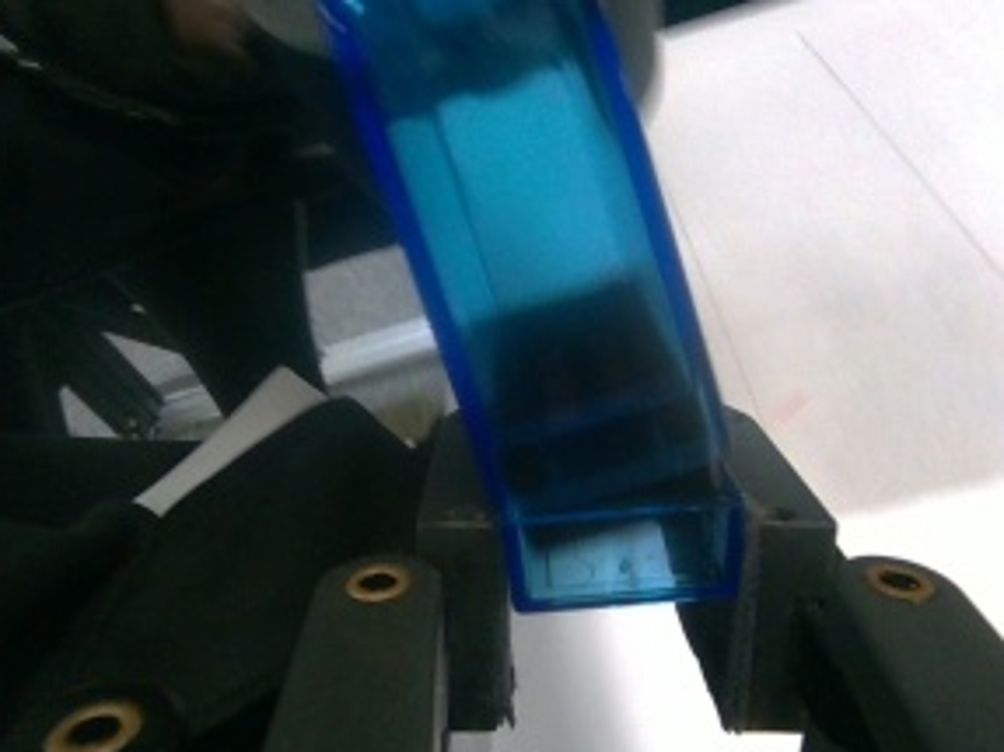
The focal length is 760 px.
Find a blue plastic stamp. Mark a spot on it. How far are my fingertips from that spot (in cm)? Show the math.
Where the fingertips would meet: pixel (583, 463), depth ≈ 11.2 cm
Blue plastic stamp: pixel (491, 106), depth ≈ 7.5 cm
Ahead = object depth - fingertip depth = 7.5 - 11.2 = -3.7 cm
Right of the fingertips ≈ -1.2 cm
Down from the fingertips ≈ -3.7 cm
Total distance = sqrt(ahead^2 + right^2 + down^2) = sqrt((-3.7)^2 + (-1.2)^2 + (-3.7)^2) = 5.4 cm
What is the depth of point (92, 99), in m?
0.27
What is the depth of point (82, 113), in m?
0.27
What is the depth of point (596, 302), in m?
0.08
